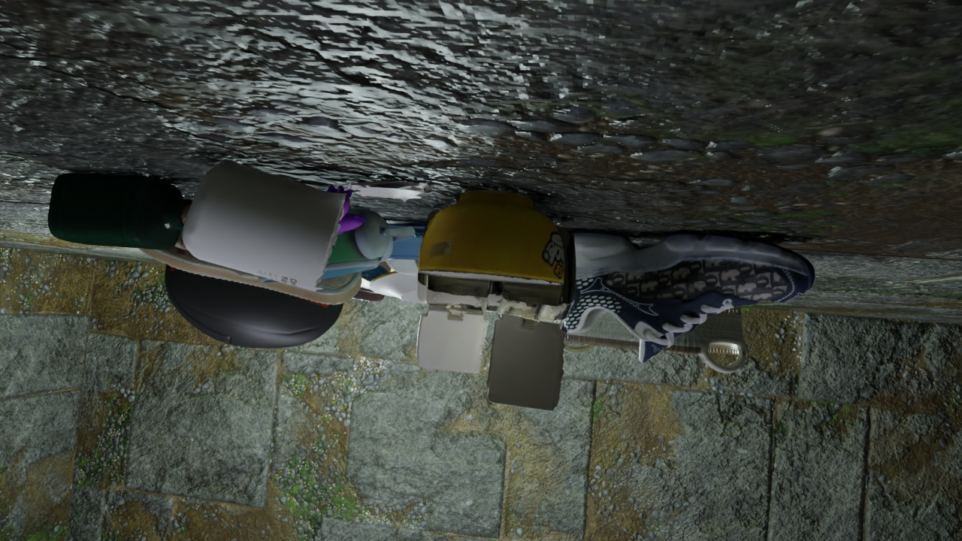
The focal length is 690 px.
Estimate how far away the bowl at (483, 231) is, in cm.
55.1
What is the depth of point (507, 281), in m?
0.60
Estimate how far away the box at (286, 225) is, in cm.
51.3
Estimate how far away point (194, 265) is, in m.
0.76
